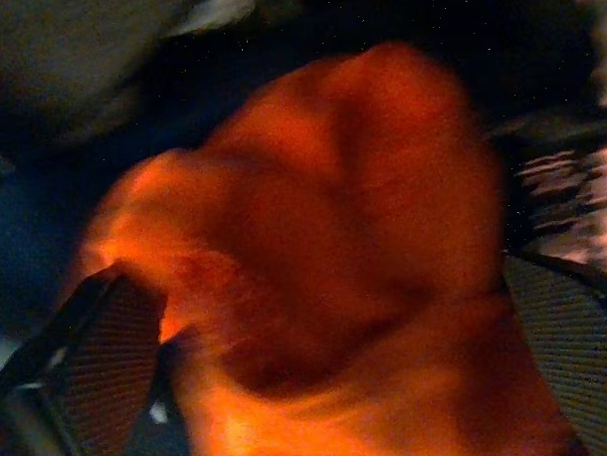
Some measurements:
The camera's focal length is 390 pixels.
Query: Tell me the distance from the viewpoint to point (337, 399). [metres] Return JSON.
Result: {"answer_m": 0.087}
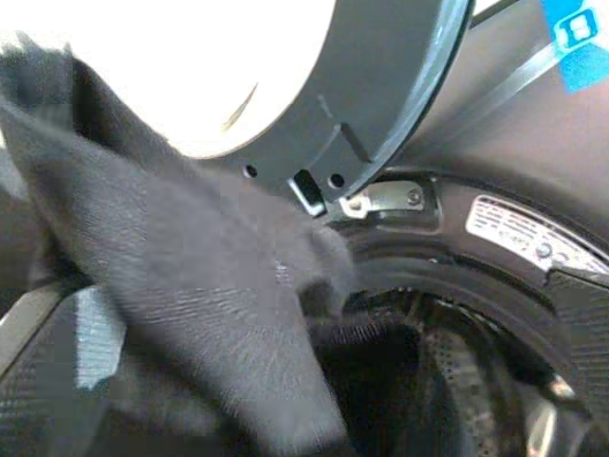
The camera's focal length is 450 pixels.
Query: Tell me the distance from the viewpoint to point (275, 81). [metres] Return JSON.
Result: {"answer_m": 0.237}
